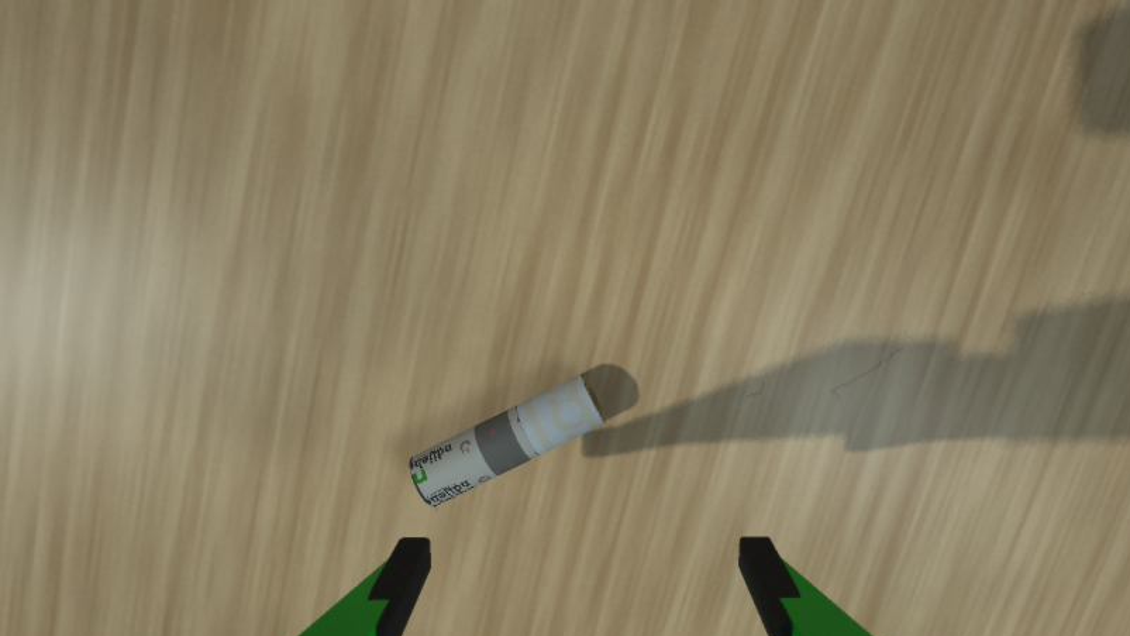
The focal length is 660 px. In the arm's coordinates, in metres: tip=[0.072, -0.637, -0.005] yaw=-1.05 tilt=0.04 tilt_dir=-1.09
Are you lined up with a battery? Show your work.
Battery: at (506, 440)
Going straight down, the gripper lands at: (579, 464)
Offset right in the picture ≈ -0.018 m
Offset up in the picture ≈ 0.013 m
Picture right, in the arm's axes = (cos(yaw), sin(yaw)) = (cos(-1.05), sin(-1.05)) = (0.498, -0.867)
Picture up, in the arm's axes = (-sin(yaw), cos(yaw)) = (0.867, 0.498)
Move = offset right · picture right + offset up · picture up = -0.018 · (0.498, -0.867) + 0.013 · (0.867, 0.498) = (0.002, 0.022) m
Goal = tip + move = (0.072, -0.637) + (0.002, 0.022) = (0.074, -0.615) m
Distance to move = √(0.002² + 0.022²) = 0.022 m
Lined up (within 0.02 m)? 0.022 ≥ 0.02, so no
